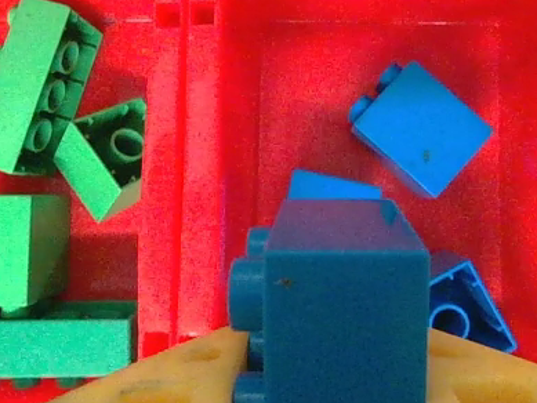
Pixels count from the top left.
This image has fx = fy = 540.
Operator: Dragging the mouse pointer from the dark blue block seen at (x=311, y=185) to the blue lego seen at (x=416, y=123) in this image, which way would it move, right or left?
Robot: right
Operator: Suppose the blue lego seen at (x=416, y=123) got nudged directly toward the dark blue block seen at (x=311, y=185). Would it move to the left or right in the image?
Robot: left
Operator: Measuring distance in pixels from the image's bottom edge, which of the dark blue block seen at (x=311, y=185) or the blue lego seen at (x=416, y=123) is closer?
Robot: the dark blue block
